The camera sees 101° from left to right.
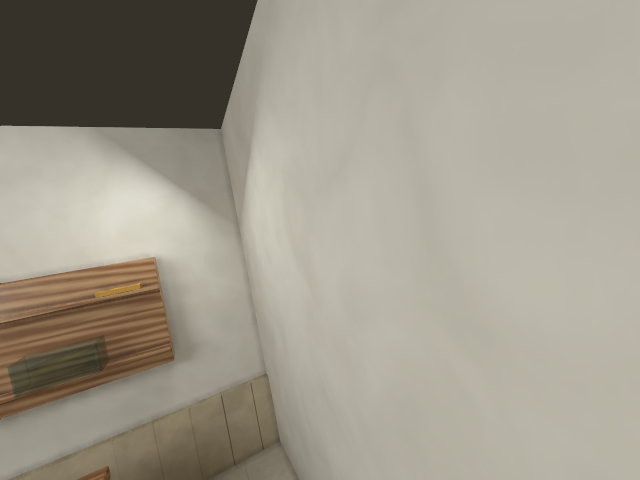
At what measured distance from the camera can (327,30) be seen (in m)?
0.661

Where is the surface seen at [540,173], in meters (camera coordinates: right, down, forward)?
(0.275, -0.083, 0.330)

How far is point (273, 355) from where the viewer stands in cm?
183.6

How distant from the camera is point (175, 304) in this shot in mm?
1902

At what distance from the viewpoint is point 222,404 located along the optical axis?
6.471ft

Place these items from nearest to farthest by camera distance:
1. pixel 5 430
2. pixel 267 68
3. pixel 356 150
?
pixel 356 150 → pixel 267 68 → pixel 5 430

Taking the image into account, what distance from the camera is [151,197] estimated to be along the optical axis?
1859 millimetres

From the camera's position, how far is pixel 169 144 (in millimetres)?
1920

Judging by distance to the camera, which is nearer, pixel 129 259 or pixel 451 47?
pixel 451 47

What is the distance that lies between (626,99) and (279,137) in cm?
96.1

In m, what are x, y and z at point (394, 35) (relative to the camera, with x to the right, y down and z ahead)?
(0.137, -0.376, 0.487)

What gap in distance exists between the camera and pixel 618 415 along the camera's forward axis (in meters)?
0.305

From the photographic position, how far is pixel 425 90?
0.450 m

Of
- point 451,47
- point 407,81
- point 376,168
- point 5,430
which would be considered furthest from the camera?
point 5,430

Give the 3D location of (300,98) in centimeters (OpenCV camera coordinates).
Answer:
(-6.2, -45.2, 84.7)

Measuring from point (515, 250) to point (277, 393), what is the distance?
2.006 meters

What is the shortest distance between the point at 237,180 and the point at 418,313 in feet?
5.408

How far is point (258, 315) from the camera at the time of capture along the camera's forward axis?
2057 millimetres

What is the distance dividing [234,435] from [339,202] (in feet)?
7.014

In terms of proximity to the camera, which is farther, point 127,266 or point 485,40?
point 127,266

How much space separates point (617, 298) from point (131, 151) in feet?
7.619

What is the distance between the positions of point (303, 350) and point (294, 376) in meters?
0.321

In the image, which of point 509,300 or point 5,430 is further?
point 5,430
